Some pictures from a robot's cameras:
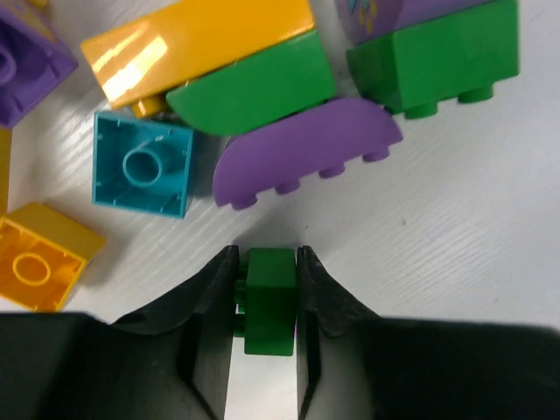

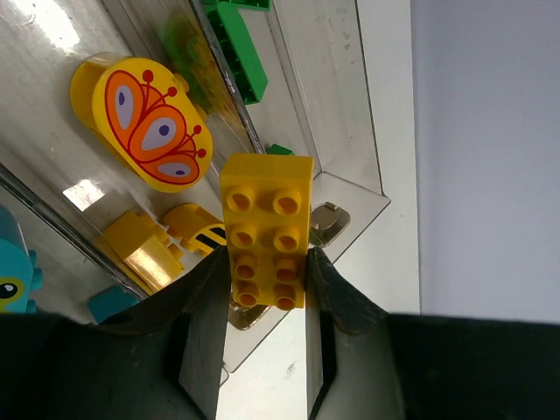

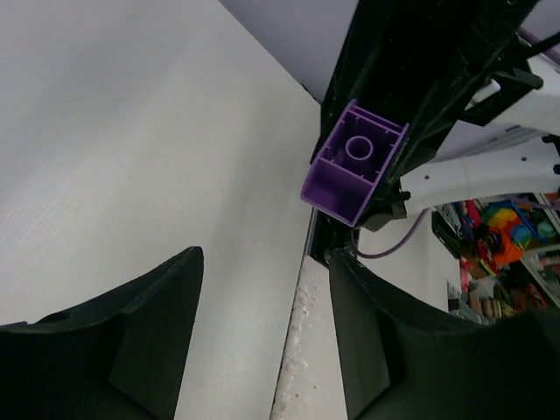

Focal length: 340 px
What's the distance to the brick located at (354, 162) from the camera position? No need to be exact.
17 centimeters
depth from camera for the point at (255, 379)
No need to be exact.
41 centimeters
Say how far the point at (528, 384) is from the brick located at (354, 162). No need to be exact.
14 centimeters
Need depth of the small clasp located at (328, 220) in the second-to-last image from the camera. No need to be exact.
25 centimeters
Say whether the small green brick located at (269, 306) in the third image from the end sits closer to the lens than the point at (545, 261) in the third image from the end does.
Yes
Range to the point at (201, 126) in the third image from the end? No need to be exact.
10 centimeters
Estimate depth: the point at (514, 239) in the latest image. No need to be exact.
279 centimeters
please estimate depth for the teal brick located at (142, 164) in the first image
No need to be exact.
12 centimeters
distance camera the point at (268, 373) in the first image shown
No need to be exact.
17 centimeters
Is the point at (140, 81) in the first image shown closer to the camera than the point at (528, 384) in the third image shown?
No
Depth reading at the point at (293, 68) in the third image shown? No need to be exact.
71 centimeters
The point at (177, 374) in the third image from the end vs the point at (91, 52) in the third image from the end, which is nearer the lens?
The point at (177, 374) in the third image from the end
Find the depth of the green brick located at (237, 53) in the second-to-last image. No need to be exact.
15 centimeters
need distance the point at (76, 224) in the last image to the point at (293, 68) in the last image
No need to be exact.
55 centimeters
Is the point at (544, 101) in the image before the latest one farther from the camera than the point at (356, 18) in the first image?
Yes
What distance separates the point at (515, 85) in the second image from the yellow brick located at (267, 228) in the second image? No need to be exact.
30 centimeters
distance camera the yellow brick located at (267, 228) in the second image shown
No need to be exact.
12 centimeters
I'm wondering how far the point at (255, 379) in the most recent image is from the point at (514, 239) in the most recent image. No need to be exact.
311 centimeters
